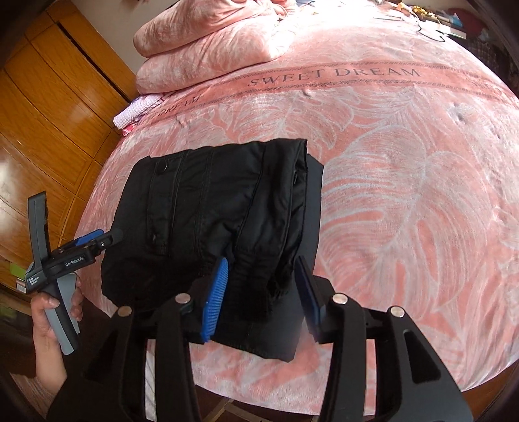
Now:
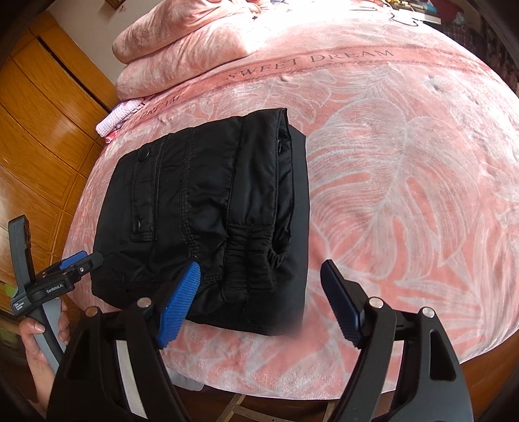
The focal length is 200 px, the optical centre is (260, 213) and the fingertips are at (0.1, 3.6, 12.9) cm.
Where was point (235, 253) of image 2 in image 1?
[239, 277]
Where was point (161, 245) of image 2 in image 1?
[174, 262]
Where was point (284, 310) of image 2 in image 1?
[280, 336]
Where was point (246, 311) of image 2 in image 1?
[246, 336]
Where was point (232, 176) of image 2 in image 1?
[248, 206]
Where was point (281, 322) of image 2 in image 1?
[277, 345]
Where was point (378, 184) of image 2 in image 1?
[388, 225]
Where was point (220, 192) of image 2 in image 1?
[235, 218]
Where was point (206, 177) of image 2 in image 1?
[223, 203]
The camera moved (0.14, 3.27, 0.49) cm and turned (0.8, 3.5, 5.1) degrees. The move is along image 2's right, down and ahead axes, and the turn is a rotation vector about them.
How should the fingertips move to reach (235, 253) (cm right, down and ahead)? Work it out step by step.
In image 1: (239, 277)
Lens distortion: too large to triangulate
Depth ≈ 13.4 cm
Right of the camera = (x − centre x) × depth ÷ focal length = (235 − 260) × 13.4 ÷ 200 = -1.7 cm
Down from the camera = (y − centre y) × depth ÷ focal length = (253 − 213) × 13.4 ÷ 200 = 2.7 cm
From the fingertips = (right, down, depth) − fingertips = (-1.7, 2.7, 13.4) − (0.1, 3.6, 12.9) = (-1.8, -0.9, 0.5) cm
Between the fingers? maybe
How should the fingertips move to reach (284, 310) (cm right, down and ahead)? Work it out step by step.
In image 1: (280, 336)
Lens distortion: too large to triangulate
Depth ≈ 14.0 cm
Right of the camera ≈ 1.8 cm
Down from the camera ≈ 7.5 cm
From the fingertips = (right, down, depth) − fingertips = (1.8, 7.5, 14.0) − (0.1, 3.6, 12.9) = (1.7, 3.9, 1.1) cm
Between the fingers? no
